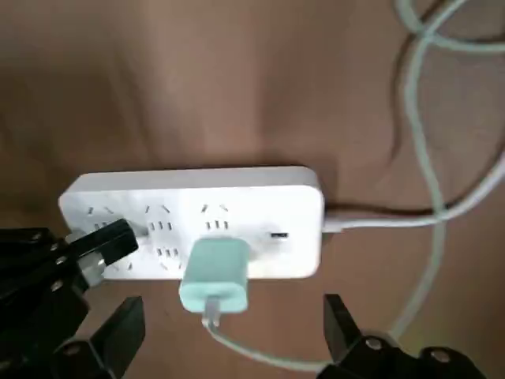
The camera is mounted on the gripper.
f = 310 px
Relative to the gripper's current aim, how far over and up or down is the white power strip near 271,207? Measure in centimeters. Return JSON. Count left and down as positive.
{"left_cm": -2.0, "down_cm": -3.8}

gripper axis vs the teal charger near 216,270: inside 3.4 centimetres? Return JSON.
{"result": true}

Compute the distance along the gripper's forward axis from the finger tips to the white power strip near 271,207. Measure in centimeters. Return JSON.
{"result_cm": 5.4}

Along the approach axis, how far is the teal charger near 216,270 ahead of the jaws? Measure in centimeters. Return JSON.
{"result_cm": 4.2}

